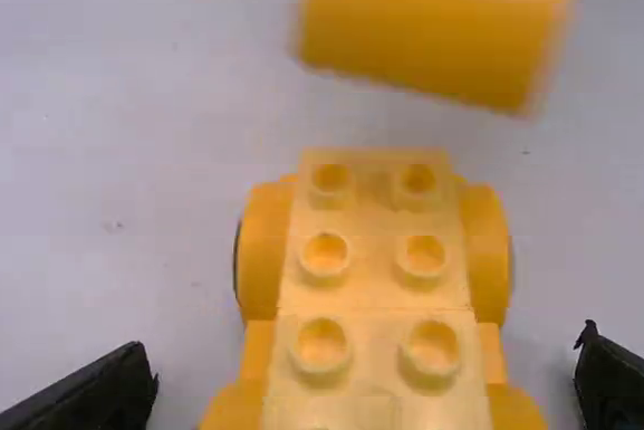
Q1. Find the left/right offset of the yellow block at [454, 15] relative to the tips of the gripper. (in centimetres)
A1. Laterally, the yellow block at [454, 15] lies away from the gripper tips by 1.2 centimetres right.

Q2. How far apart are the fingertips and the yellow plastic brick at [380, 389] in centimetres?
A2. The gap between the jaw tips and the yellow plastic brick at [380, 389] is about 3.4 centimetres.

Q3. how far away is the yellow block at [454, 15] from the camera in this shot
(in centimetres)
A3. From the lens, the yellow block at [454, 15] is about 5.8 centimetres away.

